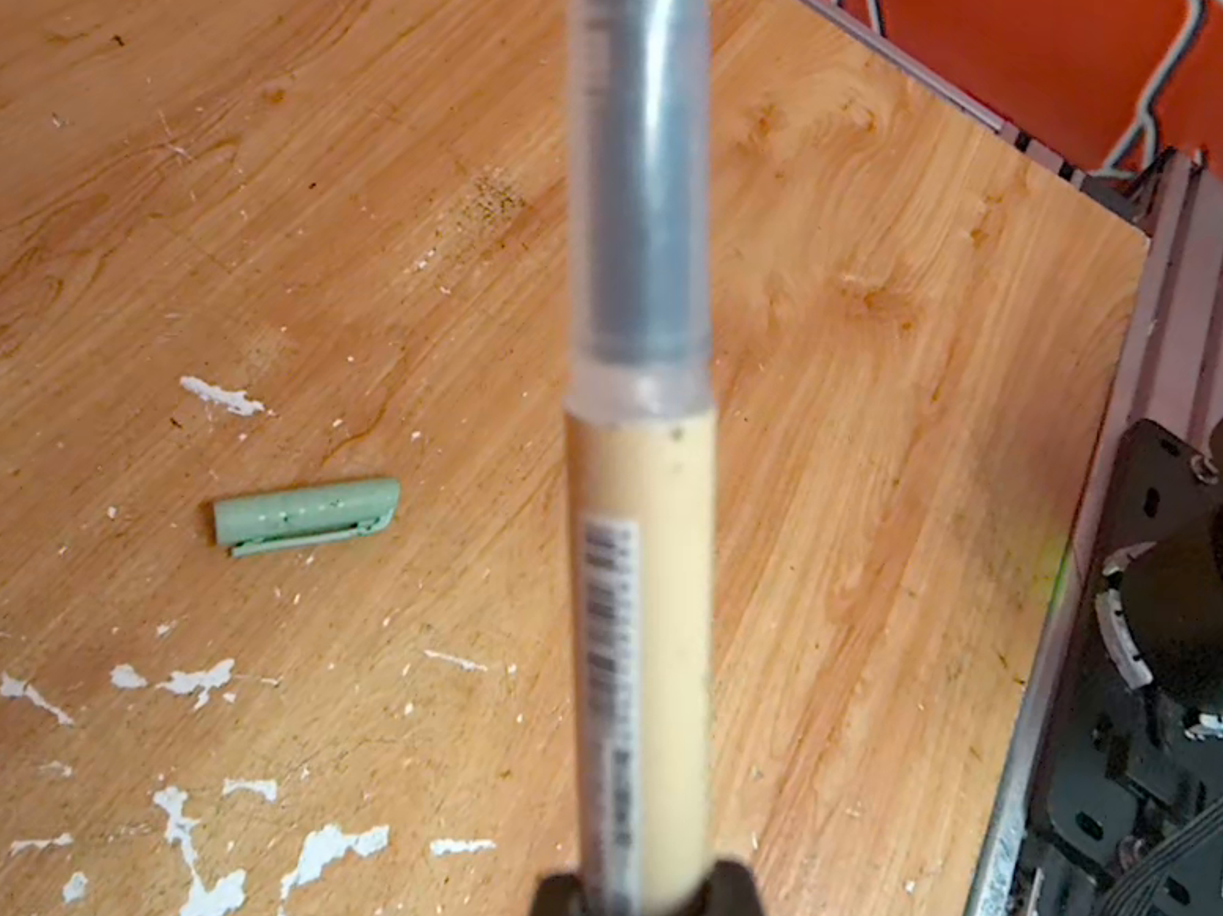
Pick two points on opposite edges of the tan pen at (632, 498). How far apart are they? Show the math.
Actual size ~ 1.1 cm
Opposite edges: (572, 498), (713, 498)
Size in the image = 713 - 572 = 141 px
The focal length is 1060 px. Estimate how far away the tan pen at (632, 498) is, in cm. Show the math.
Distance = focal length * actual size / size in the image = 1060 * 1.1 / 141 = 8.3 cm
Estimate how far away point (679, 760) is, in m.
0.084
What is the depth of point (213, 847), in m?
0.290
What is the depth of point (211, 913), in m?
0.282
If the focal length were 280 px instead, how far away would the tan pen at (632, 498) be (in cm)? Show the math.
Distance = focal length * actual size / size in the image = 280 * 1.1 / 141 = 2.2 cm
